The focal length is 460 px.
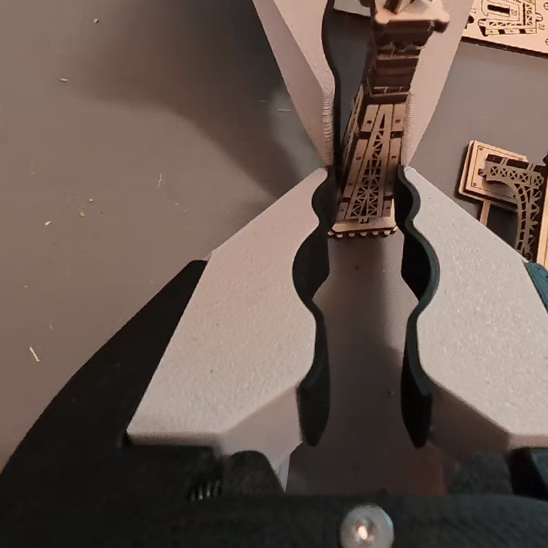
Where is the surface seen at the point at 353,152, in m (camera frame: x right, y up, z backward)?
(0.023, 0.036, -0.128)

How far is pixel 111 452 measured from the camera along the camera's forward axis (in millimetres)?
70

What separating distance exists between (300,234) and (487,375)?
0.162 ft

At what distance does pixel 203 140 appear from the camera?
179 mm

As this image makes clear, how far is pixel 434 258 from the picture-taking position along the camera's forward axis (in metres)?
0.090

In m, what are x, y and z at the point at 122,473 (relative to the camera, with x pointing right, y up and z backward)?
(-0.018, -0.024, -0.068)

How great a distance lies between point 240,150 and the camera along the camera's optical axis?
17.7 cm

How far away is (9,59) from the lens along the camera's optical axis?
19.1 centimetres

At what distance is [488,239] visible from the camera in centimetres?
9.3

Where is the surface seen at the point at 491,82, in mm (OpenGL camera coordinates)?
(96, 86, -181)

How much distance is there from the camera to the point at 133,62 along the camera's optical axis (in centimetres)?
18.9

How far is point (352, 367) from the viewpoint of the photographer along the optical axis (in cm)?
15.4

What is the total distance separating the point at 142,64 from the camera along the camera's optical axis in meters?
0.188
